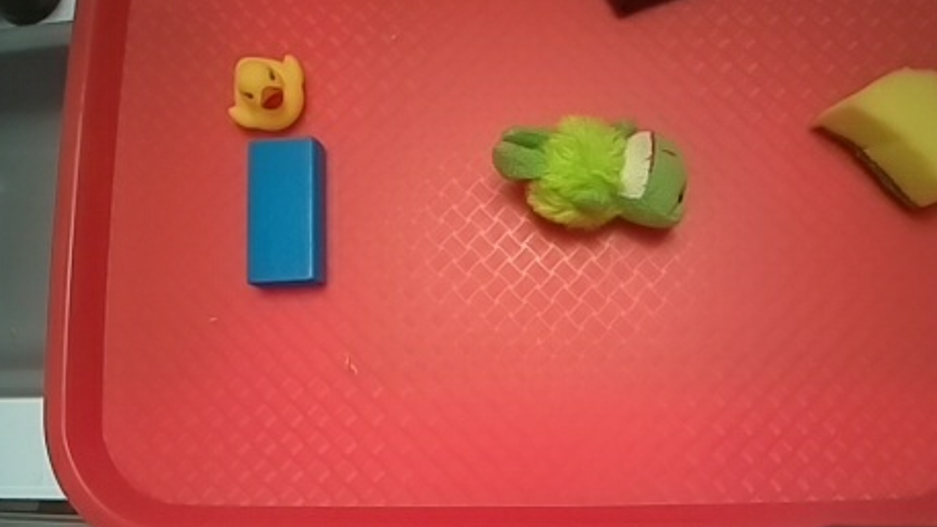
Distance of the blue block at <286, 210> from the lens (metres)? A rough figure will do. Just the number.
0.29
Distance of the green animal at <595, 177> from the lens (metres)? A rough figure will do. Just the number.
0.26
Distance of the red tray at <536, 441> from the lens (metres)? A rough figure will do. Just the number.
0.28
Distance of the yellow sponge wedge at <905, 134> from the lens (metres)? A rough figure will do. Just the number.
0.25
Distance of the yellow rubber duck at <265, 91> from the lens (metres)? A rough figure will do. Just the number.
0.28
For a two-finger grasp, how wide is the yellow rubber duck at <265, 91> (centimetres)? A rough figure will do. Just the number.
3
